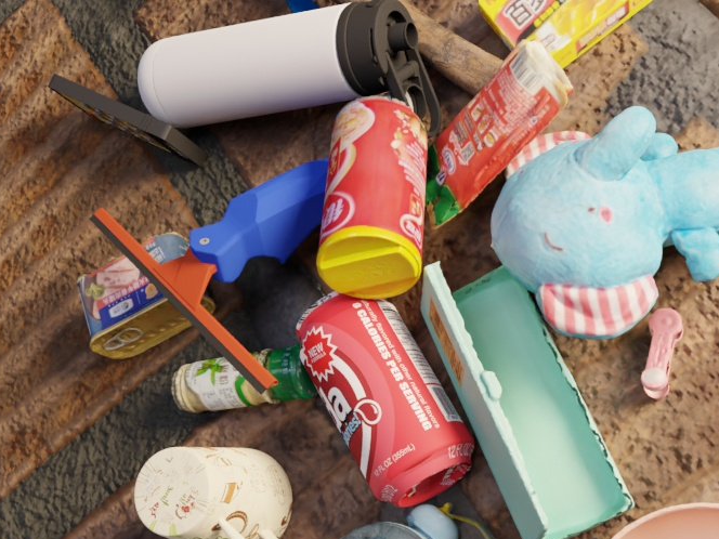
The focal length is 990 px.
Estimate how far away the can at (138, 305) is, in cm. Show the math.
Opposite edges: (148, 240), (147, 350)
Real size ≈ 8.5 cm
Size in pixels = √((148 − 147)² + (350 − 240)²) = 110 px
Depth = focal length × real size ÷ size in pixels = 990 × 8.5 ÷ 110 = 76.5 cm
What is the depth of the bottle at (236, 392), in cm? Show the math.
Opposite edges: (171, 392), (305, 371)
Real size ≈ 9.9 cm
Size in pixels = √((305 − 171)² + (392 − 371)²) = 136 px
Depth = focal length × real size ÷ size in pixels = 990 × 9.9 ÷ 136 = 72.1 cm
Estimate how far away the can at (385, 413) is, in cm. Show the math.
Opposite edges: (322, 297), (438, 495)
Real size ≈ 15.4 cm
Size in pixels = √((438 − 322)² + (495 − 297)²) = 229 px
Depth = focal length × real size ÷ size in pixels = 990 × 15.4 ÷ 229 = 66.6 cm
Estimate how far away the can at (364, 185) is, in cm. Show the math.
Opposite edges: (387, 96), (366, 298)
Real size ≈ 13.5 cm
Size in pixels = √((387 − 366)² + (298 − 96)²) = 203 px
Depth = focal length × real size ÷ size in pixels = 990 × 13.5 ÷ 203 = 65.8 cm
